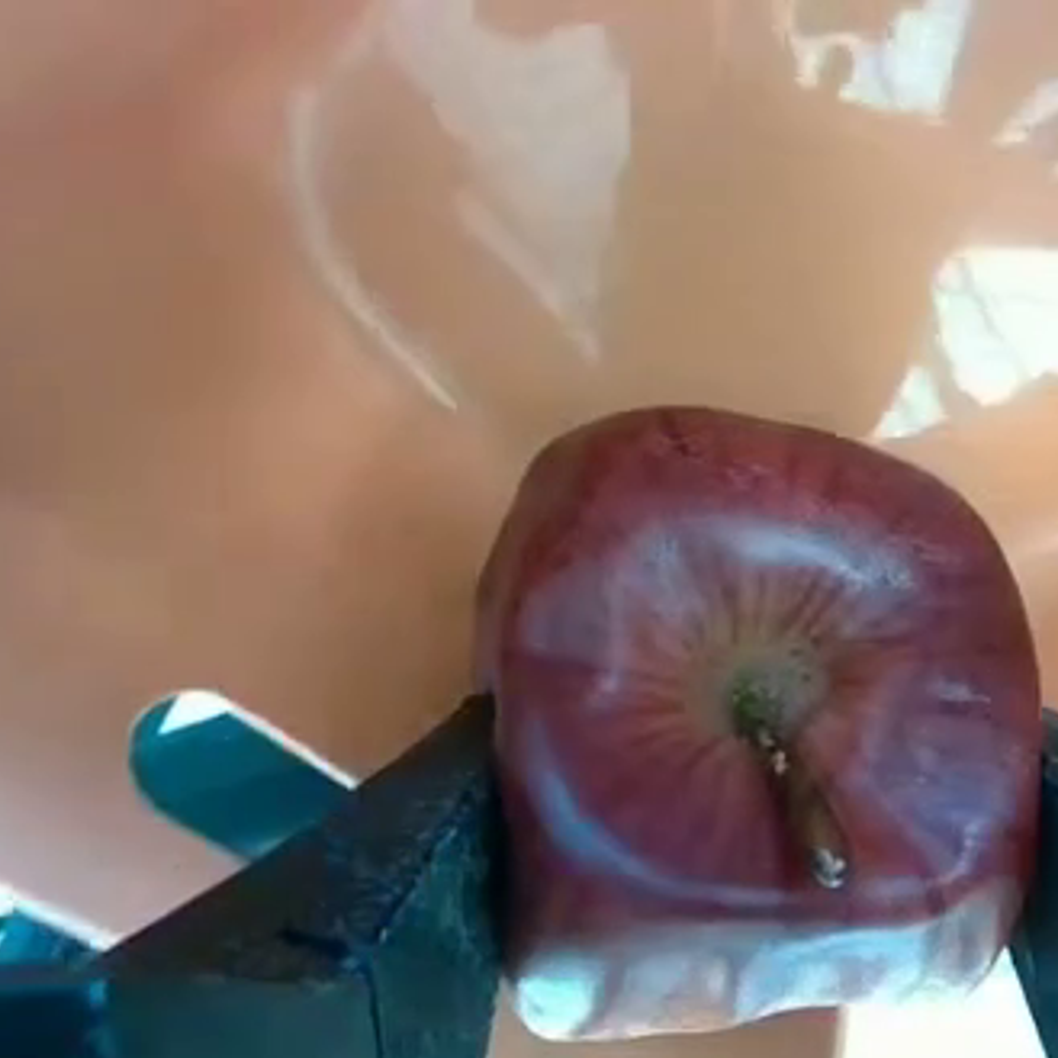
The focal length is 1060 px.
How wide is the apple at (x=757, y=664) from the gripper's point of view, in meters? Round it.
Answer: 0.05 meters
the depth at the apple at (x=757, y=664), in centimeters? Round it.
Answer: 9 centimeters
